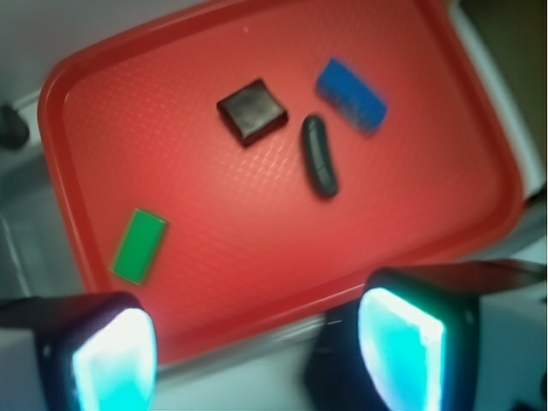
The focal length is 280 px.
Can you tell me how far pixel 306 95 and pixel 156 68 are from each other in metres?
0.147

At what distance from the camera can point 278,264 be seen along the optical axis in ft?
0.821

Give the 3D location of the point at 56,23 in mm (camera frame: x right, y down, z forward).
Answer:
(-180, -164, 224)

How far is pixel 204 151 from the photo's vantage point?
0.848 ft

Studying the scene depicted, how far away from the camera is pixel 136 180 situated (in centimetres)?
25.9

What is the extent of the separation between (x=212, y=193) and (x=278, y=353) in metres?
0.154

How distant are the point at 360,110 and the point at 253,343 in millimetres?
222

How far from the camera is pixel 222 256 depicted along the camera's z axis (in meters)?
0.252

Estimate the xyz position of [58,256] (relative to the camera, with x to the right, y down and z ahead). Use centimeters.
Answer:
(-19.3, 4.5, 25.9)

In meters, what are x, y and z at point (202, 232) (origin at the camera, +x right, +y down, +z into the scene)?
(-0.052, 0.021, 0.254)

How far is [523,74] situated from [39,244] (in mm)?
496

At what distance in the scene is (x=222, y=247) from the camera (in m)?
0.253

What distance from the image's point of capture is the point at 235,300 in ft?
0.819

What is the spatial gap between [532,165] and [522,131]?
0.115 ft

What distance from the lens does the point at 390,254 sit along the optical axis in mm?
247

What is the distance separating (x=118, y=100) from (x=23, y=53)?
0.098 m

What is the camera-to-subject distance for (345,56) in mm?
260

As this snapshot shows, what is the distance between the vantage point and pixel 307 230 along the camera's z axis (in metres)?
0.251
